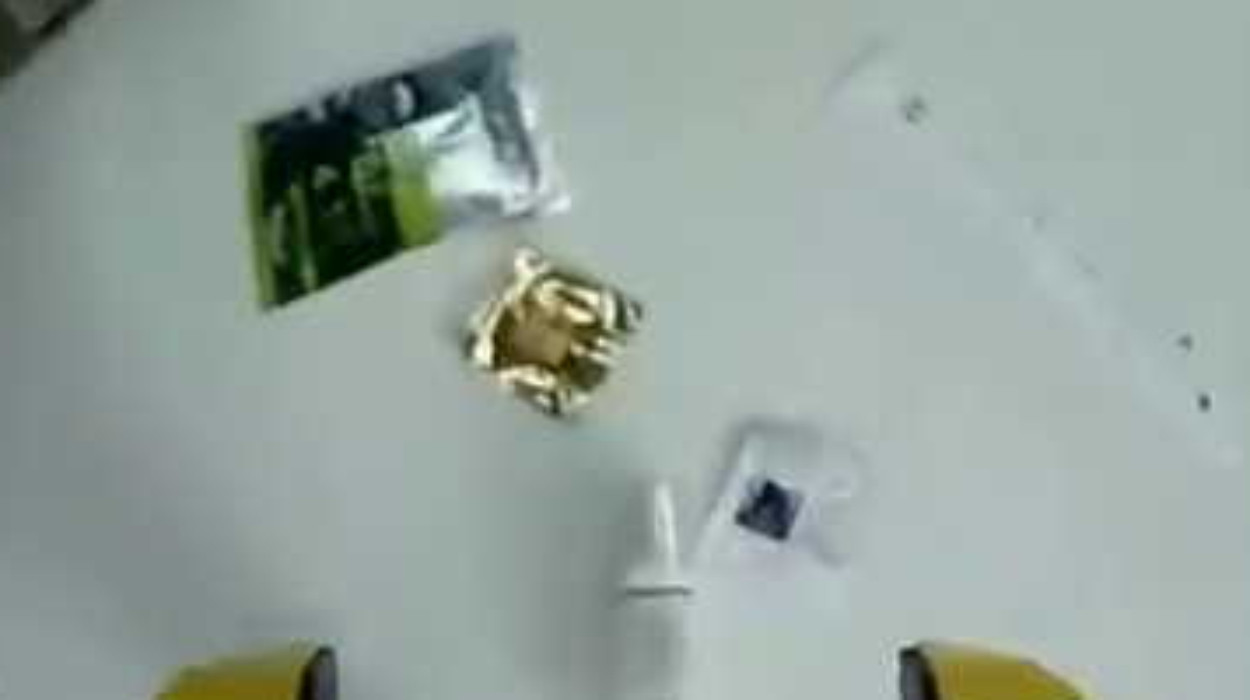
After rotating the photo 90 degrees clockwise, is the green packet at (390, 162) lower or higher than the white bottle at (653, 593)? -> higher
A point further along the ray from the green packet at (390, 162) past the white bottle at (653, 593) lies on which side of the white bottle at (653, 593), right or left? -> right
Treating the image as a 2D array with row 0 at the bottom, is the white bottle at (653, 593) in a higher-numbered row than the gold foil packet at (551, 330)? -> no
